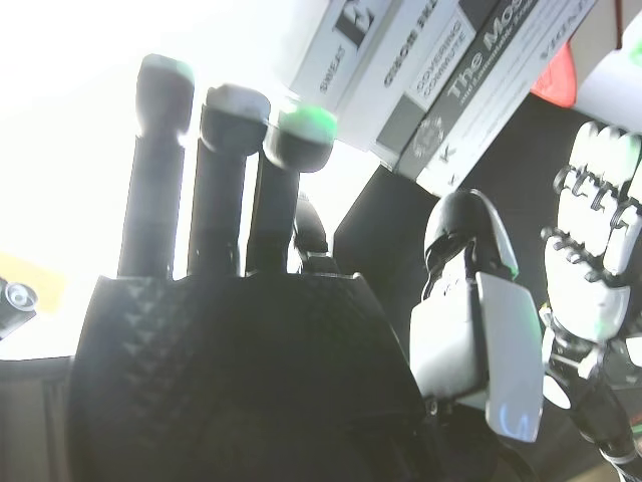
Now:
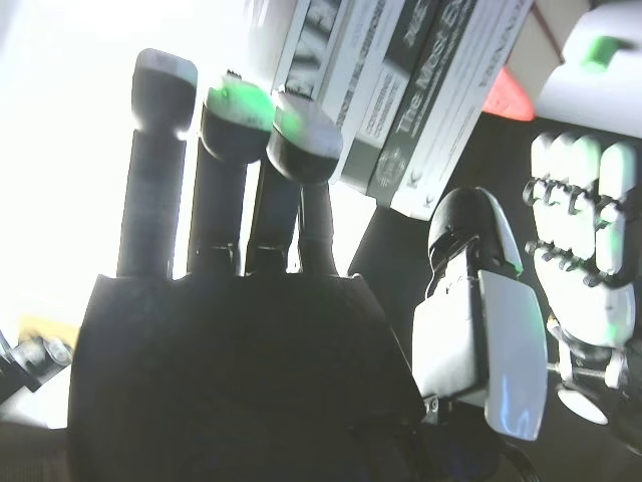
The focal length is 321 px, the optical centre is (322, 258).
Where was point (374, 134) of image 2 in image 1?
[424, 92]
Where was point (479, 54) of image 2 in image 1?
[552, 19]
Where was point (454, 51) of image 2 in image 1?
[530, 9]
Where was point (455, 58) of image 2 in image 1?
[529, 18]
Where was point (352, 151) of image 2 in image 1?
[395, 112]
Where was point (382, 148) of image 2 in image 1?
[428, 111]
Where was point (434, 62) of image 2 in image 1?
[507, 19]
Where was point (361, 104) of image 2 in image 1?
[420, 52]
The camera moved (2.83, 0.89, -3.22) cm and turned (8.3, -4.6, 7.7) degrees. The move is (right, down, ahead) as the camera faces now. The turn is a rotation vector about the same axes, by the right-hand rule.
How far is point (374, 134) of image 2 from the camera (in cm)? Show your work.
In image 1: (424, 92)
Lens distortion: small
Corrected for the turn = (424, 92) rotated by (-8.3, 4.6, -7.7) degrees = (426, 131)
Parallax in x = 426 − 374 = 52 px
Pixels from centre = 426 − 322 = 104 px
Depth = (focal length × move right − pixels from centre × move ahead) ÷ parallax = (321 × 2.83 − 104 × (-3.22)) ÷ 52 = (908.43 − (-334.88)) ÷ 52 = 1243.31 ÷ 52 = 23.9 cm
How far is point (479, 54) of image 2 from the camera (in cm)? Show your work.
In image 1: (552, 19)
Lens distortion: too large to triangulate
Depth ≈ 25.5 cm
